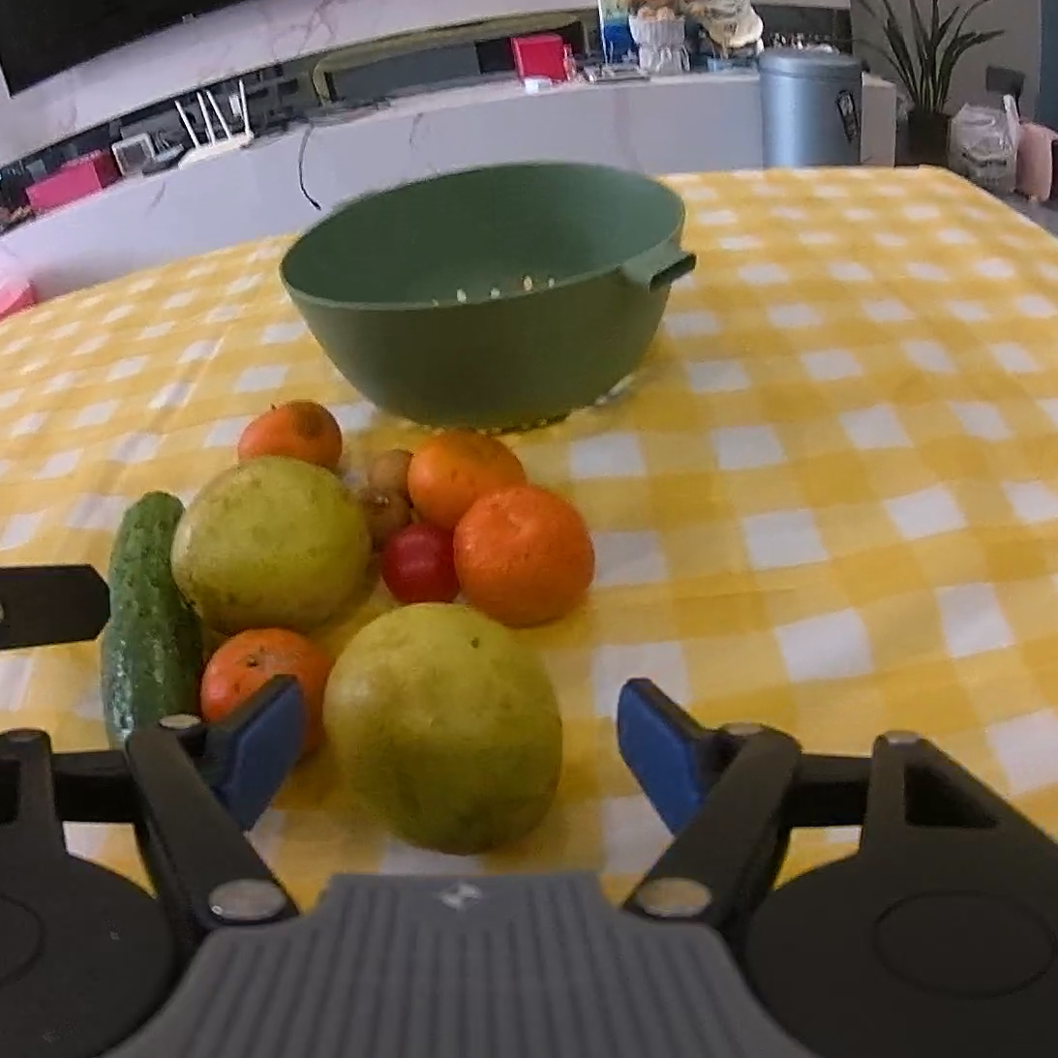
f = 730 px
Excluding the object nearer the right edge of the view, which one remains, the cucumber or the yellow-green fruit @ (442, 712)? Answer: The cucumber.
Scanning sideways across the image, starting from which edge, left or right, would the grey bin @ (808, 87) turn up later? Answer: Left.
With columns numbered from the left edge, is the column shift that would bring the cucumber to the centre negative or positive? Answer: Positive.
If the camera rolled a full turn around its lens axis, which side of the image would the grey bin @ (808, 87) be on, right or left? Answer: Right.
Does the yellow-green fruit @ (442, 712) miss out on being the less distant of it and the cherry tomato @ (421, 555) from the lens? Answer: No.
